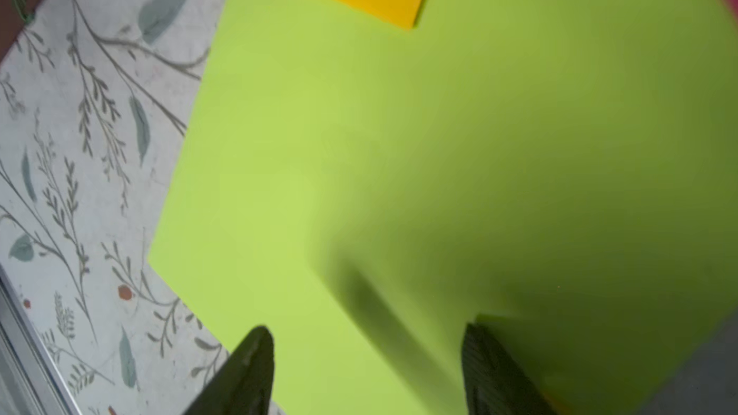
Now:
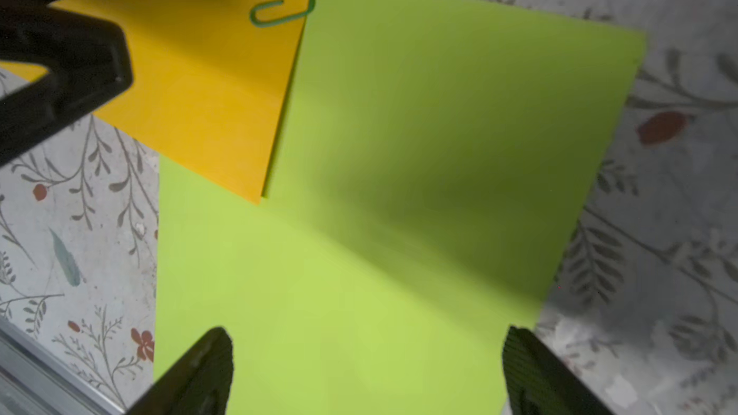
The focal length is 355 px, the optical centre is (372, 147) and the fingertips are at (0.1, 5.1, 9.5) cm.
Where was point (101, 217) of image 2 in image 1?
[177, 355]
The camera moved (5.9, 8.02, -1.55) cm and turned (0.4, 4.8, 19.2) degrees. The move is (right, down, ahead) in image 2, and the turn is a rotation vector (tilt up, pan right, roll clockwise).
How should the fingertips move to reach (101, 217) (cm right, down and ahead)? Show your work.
In image 1: (177, 355)
Lens distortion: small
Without the rotation = (177, 355) rotated by (-0.4, -4.8, -19.2) degrees = (221, 427)
Parallax in y = 427 - 217 = 210 px
Pixels from centre = 427 - 147 = 280 px
Depth = (focal length × move down - pixels from centre × move ahead) / parallax = (355 × 8.02 - 280 × (-1.55)) / 210 = (2847.1 - (-434)) / 210 = 3281.1 / 210 = 15.6 cm
Right of the camera ≈ -11.9 cm
Down from the camera ≈ 2.9 cm
From the fingertips = (right, down, depth) - fingertips = (-11.9, 2.9, 15.6) - (0.1, 5.1, 9.5) = (-12.0, -2.2, 6.1) cm
Between the fingers? no
